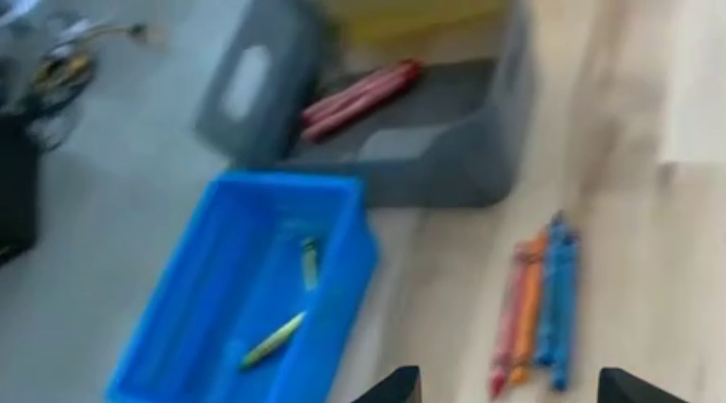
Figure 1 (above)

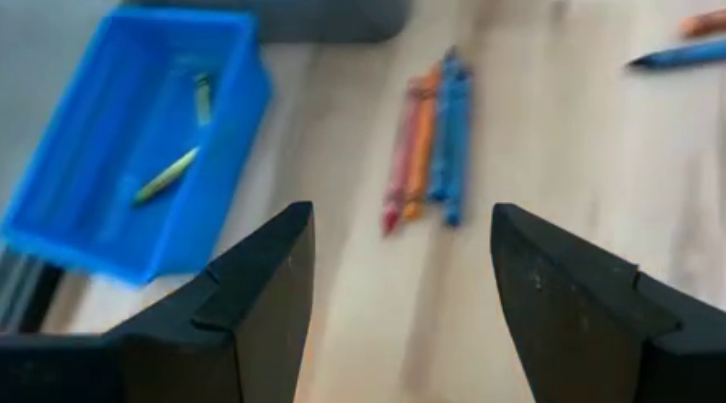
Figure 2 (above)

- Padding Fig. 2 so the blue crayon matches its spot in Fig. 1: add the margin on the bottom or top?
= top
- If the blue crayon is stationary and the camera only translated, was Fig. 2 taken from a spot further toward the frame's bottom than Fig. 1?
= yes
